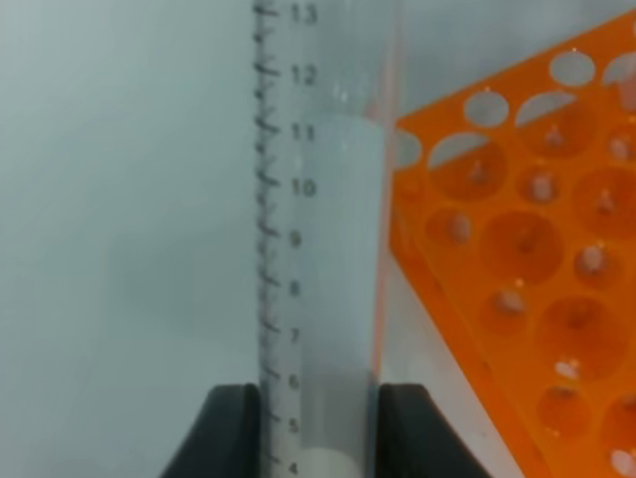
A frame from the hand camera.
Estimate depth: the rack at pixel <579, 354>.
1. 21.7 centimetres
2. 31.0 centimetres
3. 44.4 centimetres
2
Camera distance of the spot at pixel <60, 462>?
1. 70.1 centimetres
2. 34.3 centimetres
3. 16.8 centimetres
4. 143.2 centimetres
2
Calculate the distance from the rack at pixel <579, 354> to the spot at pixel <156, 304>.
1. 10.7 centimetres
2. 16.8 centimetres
2
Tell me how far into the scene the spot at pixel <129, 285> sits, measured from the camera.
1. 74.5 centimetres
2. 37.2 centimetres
2
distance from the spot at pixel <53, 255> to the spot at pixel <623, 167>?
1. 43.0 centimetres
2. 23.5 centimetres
2
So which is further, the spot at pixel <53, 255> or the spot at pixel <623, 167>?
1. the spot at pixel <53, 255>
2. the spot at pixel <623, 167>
1
